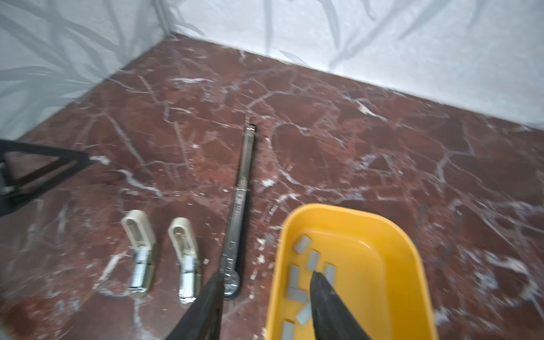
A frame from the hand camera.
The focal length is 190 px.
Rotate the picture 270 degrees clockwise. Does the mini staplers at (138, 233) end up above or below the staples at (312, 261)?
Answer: below
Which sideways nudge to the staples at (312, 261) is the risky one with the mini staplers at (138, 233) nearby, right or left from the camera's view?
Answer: left
